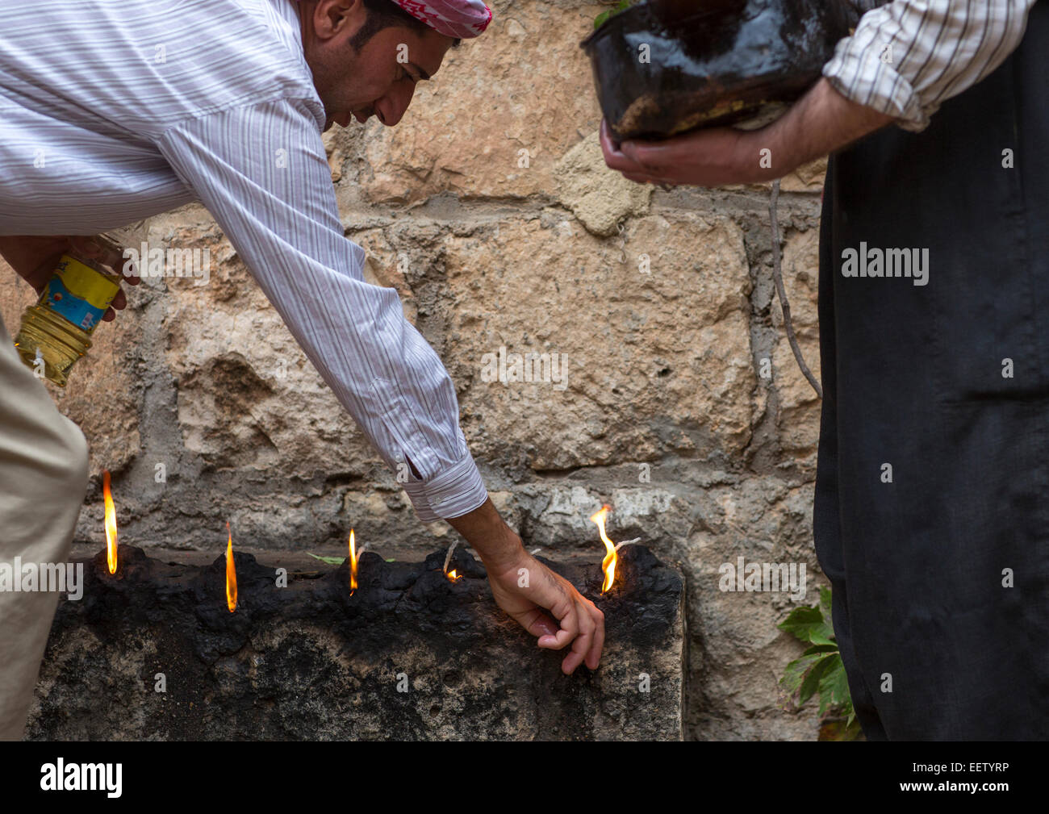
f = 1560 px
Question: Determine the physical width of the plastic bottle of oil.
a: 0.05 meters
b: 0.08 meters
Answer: b

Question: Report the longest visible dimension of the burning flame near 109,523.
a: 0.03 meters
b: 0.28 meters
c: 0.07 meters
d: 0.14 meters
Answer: d

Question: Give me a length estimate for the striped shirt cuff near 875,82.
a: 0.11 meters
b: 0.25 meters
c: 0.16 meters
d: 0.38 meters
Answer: a

